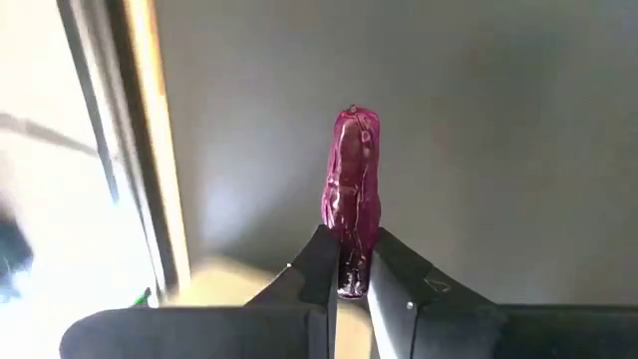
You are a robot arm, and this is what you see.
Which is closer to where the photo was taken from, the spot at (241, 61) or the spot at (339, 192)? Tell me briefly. the spot at (339, 192)
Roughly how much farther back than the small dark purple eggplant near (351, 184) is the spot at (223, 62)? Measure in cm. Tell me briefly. 11.3 cm more distance.
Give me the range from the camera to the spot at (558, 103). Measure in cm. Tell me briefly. About 15.9 cm from the camera.
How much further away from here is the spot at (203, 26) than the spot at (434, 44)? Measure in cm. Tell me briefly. Roughly 3.0 cm farther from the camera.
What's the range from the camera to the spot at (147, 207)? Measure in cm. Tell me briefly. 26.8 cm or so.
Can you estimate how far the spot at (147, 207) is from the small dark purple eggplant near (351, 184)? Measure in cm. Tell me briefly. Just about 23.8 cm.
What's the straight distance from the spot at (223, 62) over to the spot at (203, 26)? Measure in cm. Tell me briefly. Roughly 2.3 cm.
